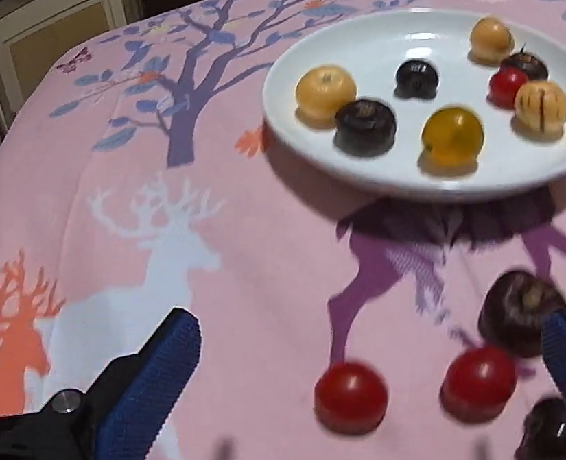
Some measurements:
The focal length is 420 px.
Q1. Estimate the distance between the camera and the surface at column 447, row 366.
A1. 7.0 in

Q2. Compared with the surface at column 380, row 18, is the surface at column 558, row 223 farther from the camera? (Y/N)
A2. N

Q3. In this photo, does the surface at column 425, row 5 lie less than 8 in from the point the shot was taken from? (Y/N)
A3. N

Q4. So how far away from us is the surface at column 225, row 33 in this picture?
A4. 18.5 in

Q5. How far away does the surface at column 240, row 168 sit from the point where this was shot?
A5. 11.7 in

Q6. Checking: how far is the surface at column 425, row 5 from the surface at column 380, row 18?
A6. 5.2 in

Q7. How far back from the lens is the surface at column 172, row 75?
A7. 16.5 in

